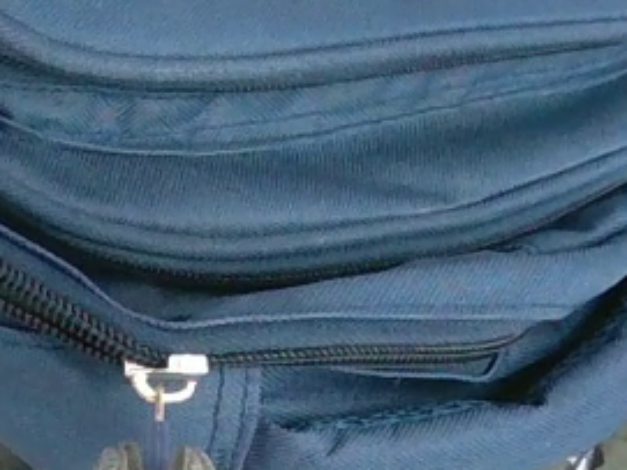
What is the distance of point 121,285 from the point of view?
0.610 feet

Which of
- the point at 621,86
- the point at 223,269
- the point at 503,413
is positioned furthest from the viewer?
the point at 621,86

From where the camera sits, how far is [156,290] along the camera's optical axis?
0.615 feet

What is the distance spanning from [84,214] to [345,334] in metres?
0.055

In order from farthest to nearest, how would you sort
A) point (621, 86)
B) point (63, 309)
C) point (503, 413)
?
1. point (621, 86)
2. point (503, 413)
3. point (63, 309)

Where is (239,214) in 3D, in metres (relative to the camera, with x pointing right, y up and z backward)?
(-0.015, 0.004, -0.192)

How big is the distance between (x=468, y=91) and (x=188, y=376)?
9.5 centimetres

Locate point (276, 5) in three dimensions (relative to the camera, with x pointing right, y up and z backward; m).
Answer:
(-0.008, 0.045, -0.206)

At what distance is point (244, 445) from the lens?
185 mm

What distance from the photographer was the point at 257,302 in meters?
0.187

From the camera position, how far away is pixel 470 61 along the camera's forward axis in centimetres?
22.8

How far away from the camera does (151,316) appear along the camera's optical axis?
0.181 metres

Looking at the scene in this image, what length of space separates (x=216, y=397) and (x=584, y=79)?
0.124 metres

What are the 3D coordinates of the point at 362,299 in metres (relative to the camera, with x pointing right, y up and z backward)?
(0.009, -0.013, -0.198)

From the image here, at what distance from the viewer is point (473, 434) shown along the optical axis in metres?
0.212

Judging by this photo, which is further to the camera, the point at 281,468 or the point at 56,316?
the point at 281,468

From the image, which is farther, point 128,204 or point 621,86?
point 621,86

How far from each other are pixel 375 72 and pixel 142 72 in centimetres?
5.1

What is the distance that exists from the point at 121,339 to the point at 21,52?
56mm

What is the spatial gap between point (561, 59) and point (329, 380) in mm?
96

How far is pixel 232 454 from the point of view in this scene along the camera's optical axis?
185 mm

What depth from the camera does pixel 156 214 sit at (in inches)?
7.32
